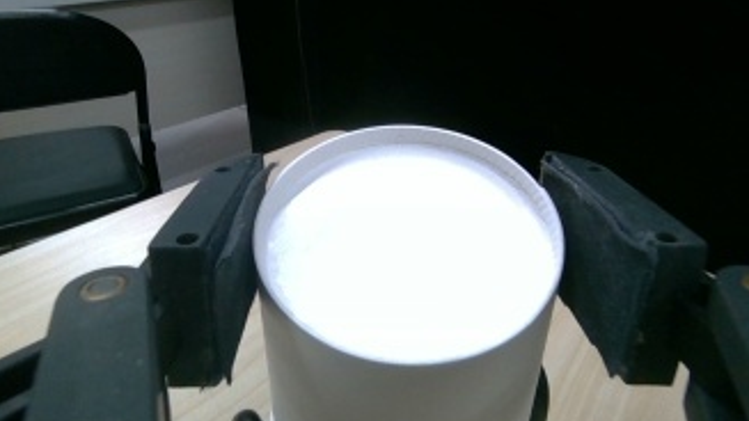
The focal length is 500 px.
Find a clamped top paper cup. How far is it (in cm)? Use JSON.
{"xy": [408, 273], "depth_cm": 8.4}
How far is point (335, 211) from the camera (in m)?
0.095
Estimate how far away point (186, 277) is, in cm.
7.0
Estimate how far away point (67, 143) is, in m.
1.109
